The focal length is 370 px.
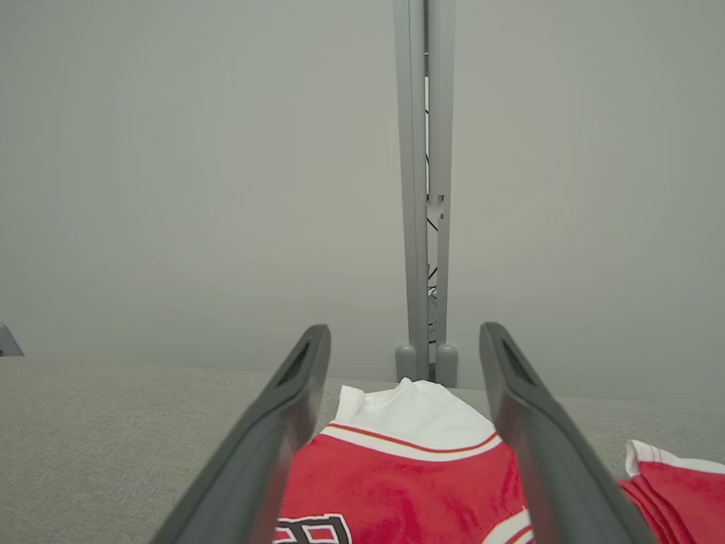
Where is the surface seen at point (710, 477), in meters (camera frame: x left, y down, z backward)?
(-0.235, 0.140, -0.224)

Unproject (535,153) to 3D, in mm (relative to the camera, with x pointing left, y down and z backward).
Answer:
(-229, -157, -475)

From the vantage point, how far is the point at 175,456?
31.1 centimetres

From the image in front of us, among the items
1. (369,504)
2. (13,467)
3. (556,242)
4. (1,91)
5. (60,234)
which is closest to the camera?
(369,504)

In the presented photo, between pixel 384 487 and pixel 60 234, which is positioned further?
pixel 60 234

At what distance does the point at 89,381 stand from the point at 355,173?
1.333 ft

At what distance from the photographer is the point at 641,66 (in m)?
0.399

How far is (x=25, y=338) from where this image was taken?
941mm

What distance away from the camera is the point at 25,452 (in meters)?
0.327

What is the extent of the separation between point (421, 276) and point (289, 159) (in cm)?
26.8

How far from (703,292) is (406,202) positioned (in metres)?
0.444

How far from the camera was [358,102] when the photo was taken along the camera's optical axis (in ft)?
1.667

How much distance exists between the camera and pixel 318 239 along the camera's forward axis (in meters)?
0.614

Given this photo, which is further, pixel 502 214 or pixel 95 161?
pixel 95 161

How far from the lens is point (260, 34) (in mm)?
505

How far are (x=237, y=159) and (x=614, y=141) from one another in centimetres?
52.9

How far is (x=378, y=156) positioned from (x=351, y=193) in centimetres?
6.9

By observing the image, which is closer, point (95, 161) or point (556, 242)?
point (556, 242)

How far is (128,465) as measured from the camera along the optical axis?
0.307 metres

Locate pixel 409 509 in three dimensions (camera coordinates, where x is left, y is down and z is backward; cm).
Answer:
(-3.1, 15.8, -24.5)

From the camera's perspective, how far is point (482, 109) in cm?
47.3

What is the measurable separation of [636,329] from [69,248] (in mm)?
1021

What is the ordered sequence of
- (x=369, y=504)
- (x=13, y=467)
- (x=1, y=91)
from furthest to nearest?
1. (x=1, y=91)
2. (x=13, y=467)
3. (x=369, y=504)
